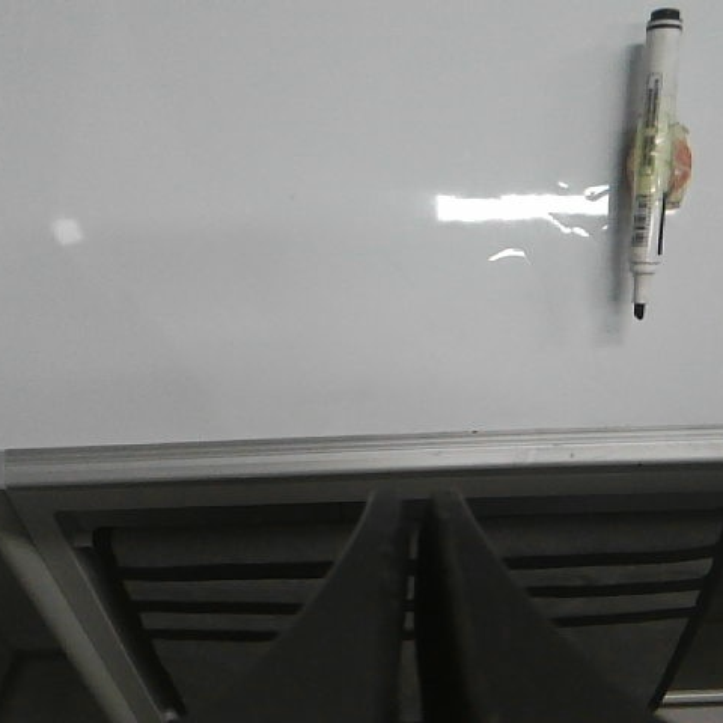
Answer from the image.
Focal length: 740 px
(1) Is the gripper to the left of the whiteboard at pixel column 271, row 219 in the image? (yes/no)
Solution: No
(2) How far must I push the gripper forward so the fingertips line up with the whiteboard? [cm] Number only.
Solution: 25.3
